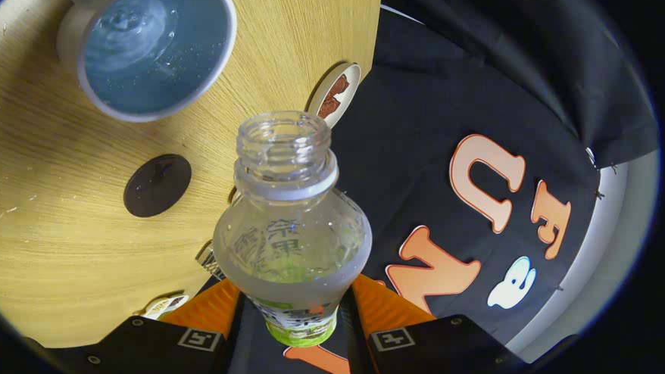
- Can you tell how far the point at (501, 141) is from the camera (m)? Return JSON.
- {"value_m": 0.710}
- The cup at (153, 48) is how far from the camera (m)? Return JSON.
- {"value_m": 0.094}
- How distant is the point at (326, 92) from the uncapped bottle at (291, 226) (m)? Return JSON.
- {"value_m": 0.394}
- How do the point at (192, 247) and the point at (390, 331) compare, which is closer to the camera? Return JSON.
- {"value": "point at (390, 331)"}
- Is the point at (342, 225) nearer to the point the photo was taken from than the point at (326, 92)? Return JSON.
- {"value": true}
